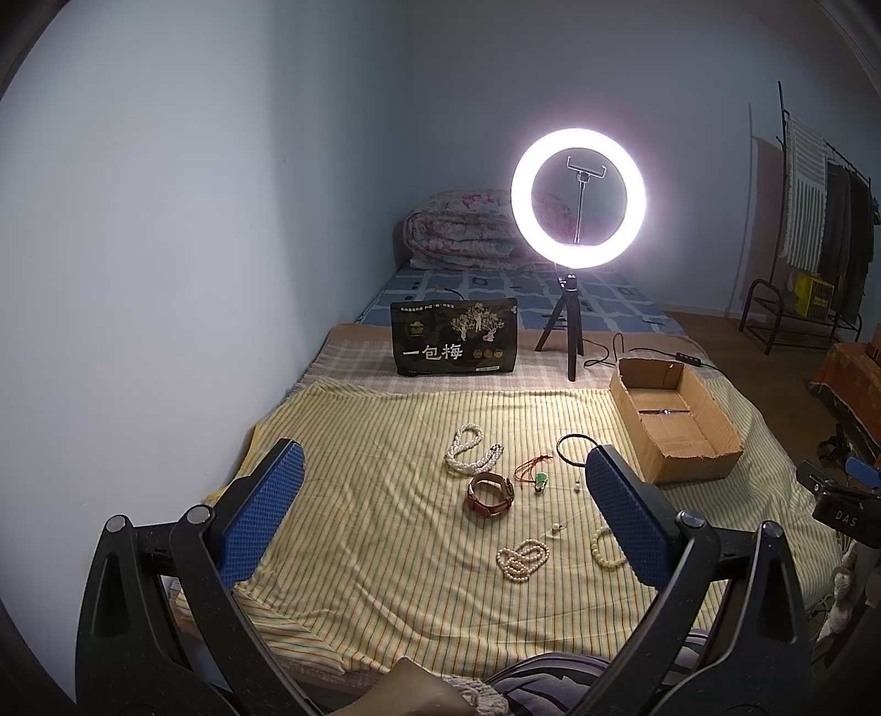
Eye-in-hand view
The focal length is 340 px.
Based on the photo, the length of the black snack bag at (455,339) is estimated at 23.7 cm.
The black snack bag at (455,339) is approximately 14.3 cm in width.
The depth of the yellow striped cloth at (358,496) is 40.5 cm.
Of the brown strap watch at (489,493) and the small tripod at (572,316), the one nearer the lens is the brown strap watch.
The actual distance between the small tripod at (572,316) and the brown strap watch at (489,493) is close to 38.9 cm.
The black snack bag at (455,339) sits 63.9 cm from the camera.
